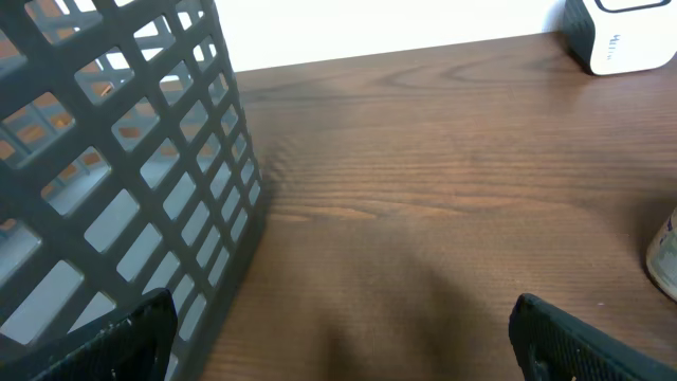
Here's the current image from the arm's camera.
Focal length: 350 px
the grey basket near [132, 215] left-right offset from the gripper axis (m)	left by 0.091
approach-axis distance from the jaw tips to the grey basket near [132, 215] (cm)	5.9
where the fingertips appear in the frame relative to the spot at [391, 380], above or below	above
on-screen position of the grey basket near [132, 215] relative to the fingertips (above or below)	above
